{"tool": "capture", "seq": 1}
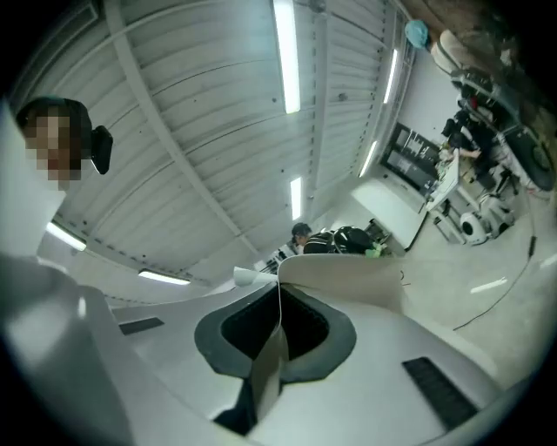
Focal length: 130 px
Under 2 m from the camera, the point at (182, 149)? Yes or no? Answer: yes
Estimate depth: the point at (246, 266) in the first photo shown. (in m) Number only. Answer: 4.01
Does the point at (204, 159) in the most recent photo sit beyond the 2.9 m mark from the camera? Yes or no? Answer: no
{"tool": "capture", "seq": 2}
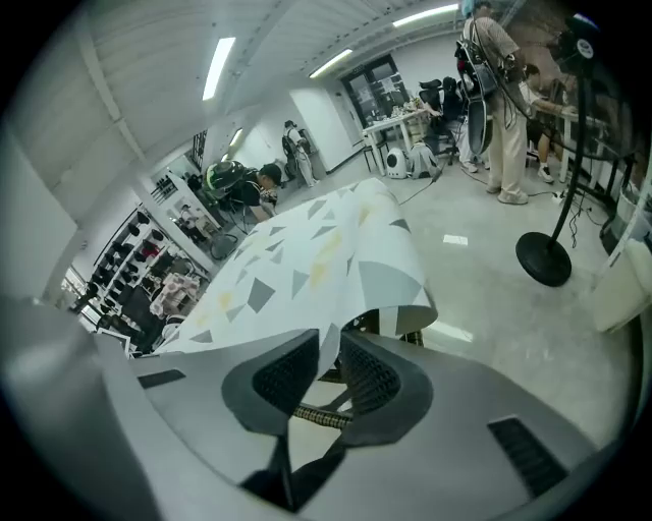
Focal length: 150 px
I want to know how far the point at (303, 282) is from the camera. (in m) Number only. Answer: 0.30
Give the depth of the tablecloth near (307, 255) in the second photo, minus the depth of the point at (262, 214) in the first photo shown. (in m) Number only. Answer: -2.70
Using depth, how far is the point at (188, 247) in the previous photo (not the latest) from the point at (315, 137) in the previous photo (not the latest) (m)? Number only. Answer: 3.28
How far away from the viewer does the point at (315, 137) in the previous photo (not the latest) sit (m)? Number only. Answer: 2.14
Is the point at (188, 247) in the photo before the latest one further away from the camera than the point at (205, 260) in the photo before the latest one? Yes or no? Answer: no
